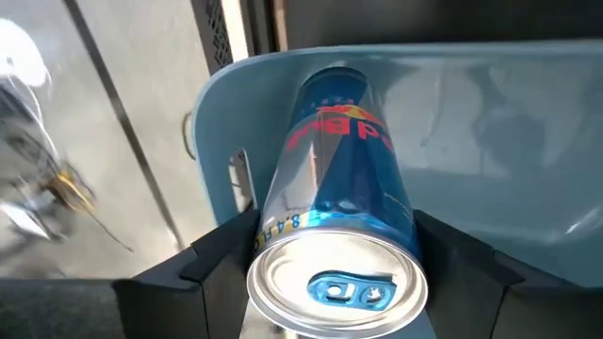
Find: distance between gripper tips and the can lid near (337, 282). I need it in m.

0.028 metres

